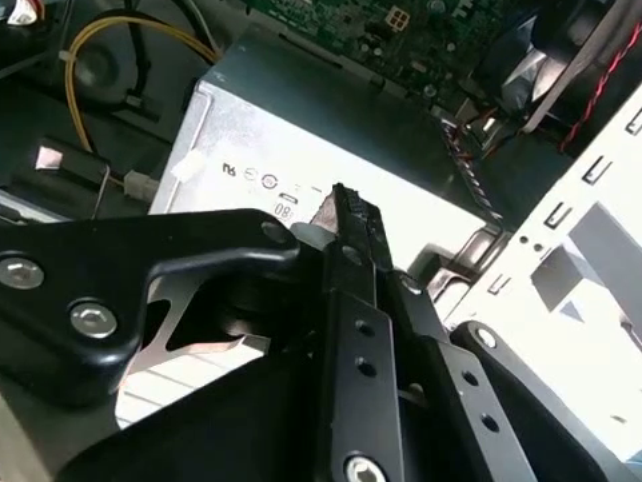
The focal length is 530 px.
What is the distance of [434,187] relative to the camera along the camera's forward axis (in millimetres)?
229

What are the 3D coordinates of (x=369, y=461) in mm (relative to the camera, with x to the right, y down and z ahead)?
(6, 28, 67)

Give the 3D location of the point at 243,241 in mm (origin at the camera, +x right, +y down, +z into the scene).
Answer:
(-16, 0, 107)

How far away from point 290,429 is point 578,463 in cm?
5.4

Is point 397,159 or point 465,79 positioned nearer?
point 397,159

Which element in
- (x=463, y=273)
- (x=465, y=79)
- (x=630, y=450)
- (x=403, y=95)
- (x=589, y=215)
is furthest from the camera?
(x=630, y=450)

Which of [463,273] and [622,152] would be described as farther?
[463,273]

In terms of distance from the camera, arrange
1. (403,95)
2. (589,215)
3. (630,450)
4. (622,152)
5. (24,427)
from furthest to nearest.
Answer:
(630,450)
(589,215)
(403,95)
(622,152)
(24,427)

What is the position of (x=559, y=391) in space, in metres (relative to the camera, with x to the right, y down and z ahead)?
(0.223, 0.141, 0.493)

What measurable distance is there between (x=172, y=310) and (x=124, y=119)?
0.30 meters

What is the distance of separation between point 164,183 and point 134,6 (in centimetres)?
16.7

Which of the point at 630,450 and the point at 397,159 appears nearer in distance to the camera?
the point at 397,159

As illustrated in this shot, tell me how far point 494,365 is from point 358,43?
0.859 ft

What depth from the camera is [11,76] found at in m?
0.33

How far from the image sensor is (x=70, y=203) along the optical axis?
0.740 feet

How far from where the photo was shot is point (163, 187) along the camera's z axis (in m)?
0.22

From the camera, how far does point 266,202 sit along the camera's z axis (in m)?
0.22

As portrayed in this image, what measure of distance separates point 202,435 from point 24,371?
0.084ft

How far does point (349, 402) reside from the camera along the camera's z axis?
0.243 ft

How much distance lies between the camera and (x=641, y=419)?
20.11 inches

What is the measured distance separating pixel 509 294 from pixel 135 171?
0.674 feet

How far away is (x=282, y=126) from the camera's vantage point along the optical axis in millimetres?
208

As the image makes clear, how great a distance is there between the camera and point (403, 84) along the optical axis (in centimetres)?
33.9
